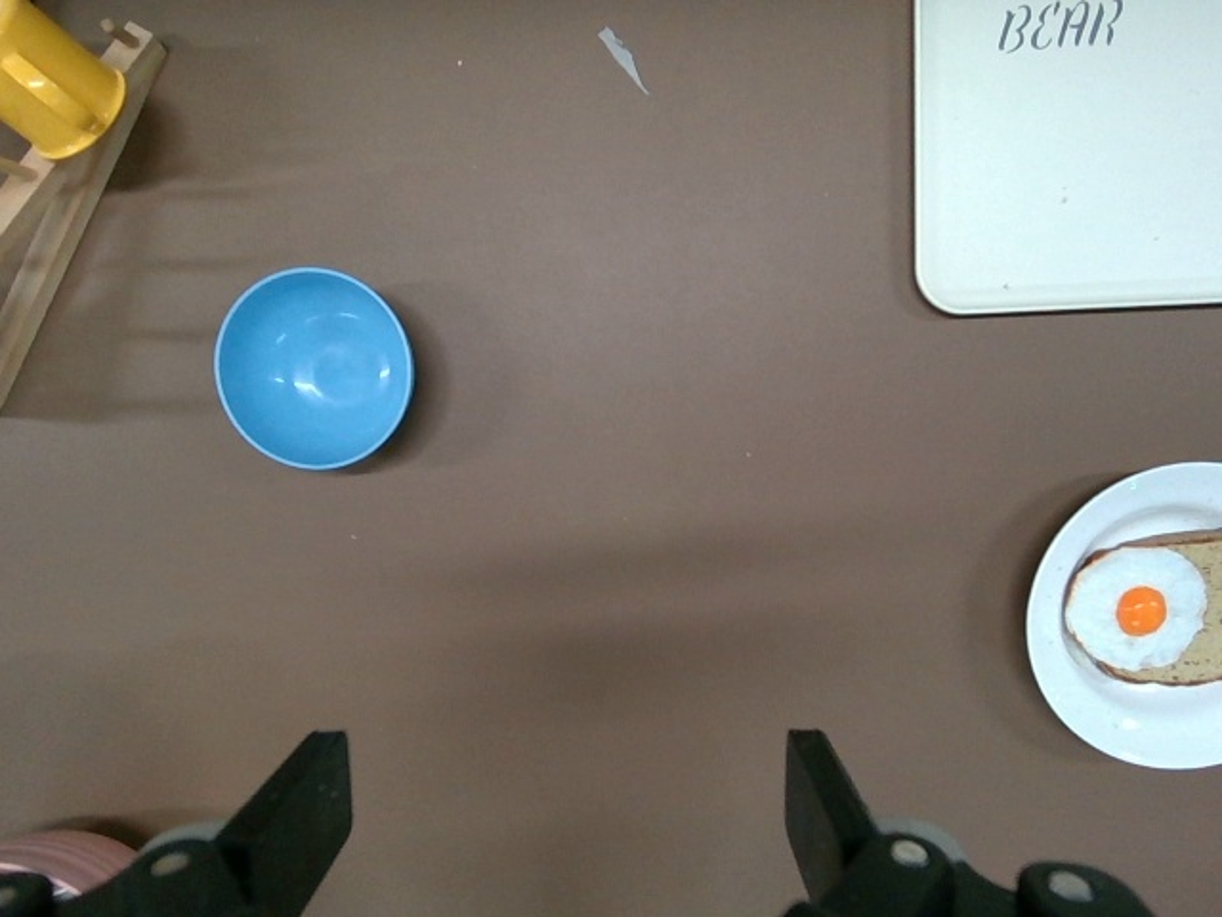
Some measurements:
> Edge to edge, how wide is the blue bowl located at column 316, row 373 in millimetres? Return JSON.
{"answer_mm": 132}
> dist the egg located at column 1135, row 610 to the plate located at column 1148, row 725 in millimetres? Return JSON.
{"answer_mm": 87}
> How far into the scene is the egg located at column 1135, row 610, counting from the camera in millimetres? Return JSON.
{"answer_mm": 529}
